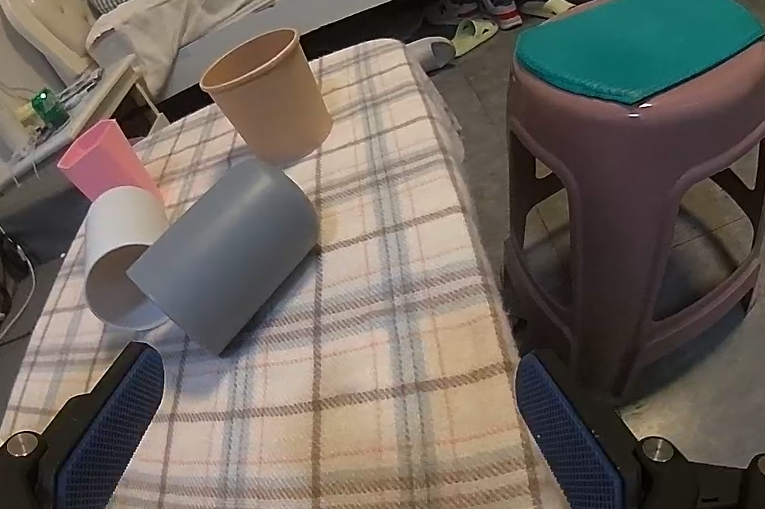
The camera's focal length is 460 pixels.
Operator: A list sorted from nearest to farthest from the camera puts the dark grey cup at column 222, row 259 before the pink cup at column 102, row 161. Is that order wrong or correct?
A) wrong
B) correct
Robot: B
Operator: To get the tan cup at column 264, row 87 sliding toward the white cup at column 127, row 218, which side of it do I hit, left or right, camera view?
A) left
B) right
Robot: B
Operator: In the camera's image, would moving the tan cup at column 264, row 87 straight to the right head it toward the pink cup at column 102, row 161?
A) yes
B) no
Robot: B
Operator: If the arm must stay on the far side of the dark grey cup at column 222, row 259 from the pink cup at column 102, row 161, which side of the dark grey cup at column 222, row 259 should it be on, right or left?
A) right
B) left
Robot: A
